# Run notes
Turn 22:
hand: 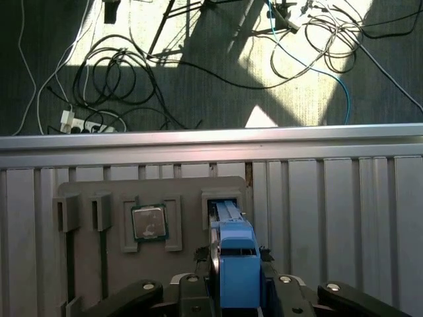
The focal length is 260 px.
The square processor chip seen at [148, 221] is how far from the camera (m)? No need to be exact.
0.27 metres
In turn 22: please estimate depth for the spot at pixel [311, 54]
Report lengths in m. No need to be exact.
1.12 metres
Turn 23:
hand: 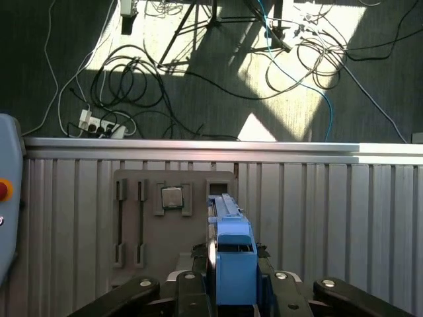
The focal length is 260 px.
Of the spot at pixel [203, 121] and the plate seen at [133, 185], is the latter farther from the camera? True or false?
false
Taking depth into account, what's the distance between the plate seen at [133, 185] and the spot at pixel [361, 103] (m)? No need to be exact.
1.27 metres
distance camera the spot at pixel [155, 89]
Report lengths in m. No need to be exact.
1.29 metres
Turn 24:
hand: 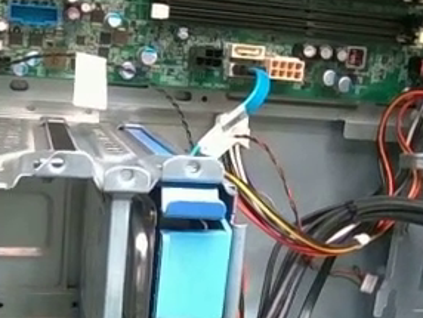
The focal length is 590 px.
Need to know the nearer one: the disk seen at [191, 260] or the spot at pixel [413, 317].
the disk seen at [191, 260]
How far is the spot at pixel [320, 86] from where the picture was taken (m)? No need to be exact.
0.32 metres
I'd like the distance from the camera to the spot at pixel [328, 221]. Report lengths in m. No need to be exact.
0.29 metres
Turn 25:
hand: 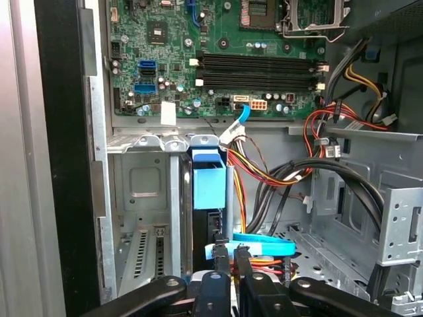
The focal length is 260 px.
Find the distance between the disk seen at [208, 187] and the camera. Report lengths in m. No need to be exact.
0.17 metres
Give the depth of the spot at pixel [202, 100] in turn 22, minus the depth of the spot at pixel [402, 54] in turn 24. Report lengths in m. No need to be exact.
0.79 metres
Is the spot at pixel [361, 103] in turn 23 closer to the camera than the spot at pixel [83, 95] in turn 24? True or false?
false
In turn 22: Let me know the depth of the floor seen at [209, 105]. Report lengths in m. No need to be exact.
1.12 metres
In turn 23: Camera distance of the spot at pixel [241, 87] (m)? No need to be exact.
1.29 metres
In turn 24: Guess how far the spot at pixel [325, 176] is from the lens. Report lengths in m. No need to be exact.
0.35 metres
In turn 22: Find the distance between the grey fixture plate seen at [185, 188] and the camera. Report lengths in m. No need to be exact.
0.28 metres
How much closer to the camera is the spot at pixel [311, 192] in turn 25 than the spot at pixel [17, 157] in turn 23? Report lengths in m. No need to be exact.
0.13 metres
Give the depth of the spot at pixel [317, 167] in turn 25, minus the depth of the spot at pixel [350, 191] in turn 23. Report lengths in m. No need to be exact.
-0.19 metres
